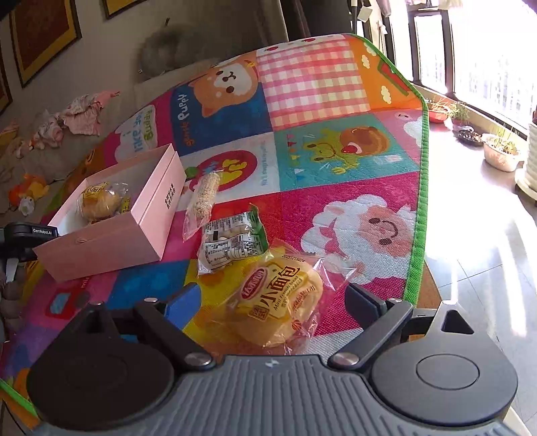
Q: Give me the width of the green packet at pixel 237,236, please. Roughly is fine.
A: Around 7 cm
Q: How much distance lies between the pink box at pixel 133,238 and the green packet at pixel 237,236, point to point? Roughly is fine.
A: Around 12 cm
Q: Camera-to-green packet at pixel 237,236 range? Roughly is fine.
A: Around 24 cm
